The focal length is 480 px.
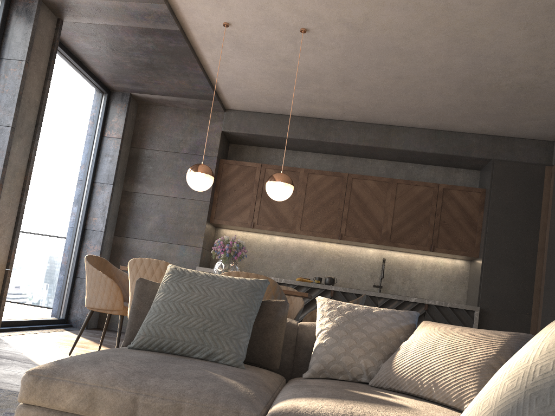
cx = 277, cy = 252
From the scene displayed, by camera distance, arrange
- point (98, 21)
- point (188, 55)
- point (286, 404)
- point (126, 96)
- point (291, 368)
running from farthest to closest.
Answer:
1. point (126, 96)
2. point (188, 55)
3. point (98, 21)
4. point (291, 368)
5. point (286, 404)

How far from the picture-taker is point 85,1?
4175 mm

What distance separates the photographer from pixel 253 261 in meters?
6.47

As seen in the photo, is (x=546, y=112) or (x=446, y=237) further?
(x=446, y=237)

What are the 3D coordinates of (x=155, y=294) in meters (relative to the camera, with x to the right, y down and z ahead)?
(-0.60, 0.21, 2.36)

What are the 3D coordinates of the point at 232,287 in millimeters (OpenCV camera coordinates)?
(-209, 166, 2242)

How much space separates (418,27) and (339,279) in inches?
129

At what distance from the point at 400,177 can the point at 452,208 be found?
0.83 metres

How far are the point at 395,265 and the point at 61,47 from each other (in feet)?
15.2

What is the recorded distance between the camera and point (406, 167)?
21.0ft

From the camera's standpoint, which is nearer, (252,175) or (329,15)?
(329,15)

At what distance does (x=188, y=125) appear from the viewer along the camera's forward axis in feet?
20.6

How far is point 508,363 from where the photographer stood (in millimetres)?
1184

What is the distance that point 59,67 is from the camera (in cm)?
509

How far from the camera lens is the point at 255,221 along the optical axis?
243 inches

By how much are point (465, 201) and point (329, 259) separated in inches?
72.3

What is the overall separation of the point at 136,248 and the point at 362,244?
9.53 ft

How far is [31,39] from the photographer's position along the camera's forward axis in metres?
4.17

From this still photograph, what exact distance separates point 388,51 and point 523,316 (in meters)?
3.36

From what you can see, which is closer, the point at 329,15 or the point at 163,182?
the point at 329,15

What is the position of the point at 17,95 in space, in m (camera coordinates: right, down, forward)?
(-2.23, -1.34, 4.10)

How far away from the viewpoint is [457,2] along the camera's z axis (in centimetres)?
355

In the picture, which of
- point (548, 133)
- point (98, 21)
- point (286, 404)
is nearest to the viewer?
point (286, 404)
